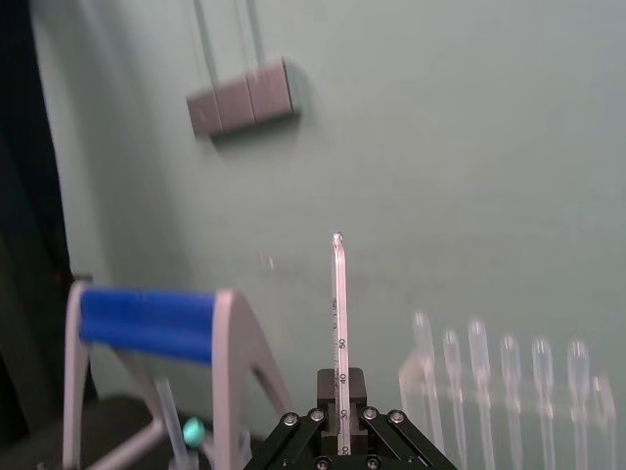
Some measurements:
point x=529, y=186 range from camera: 21.4 inches
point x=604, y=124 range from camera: 19.0 inches
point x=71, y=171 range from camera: 46.6 inches
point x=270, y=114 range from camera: 27.7 inches
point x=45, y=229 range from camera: 40.2 inches
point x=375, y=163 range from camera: 26.0 inches
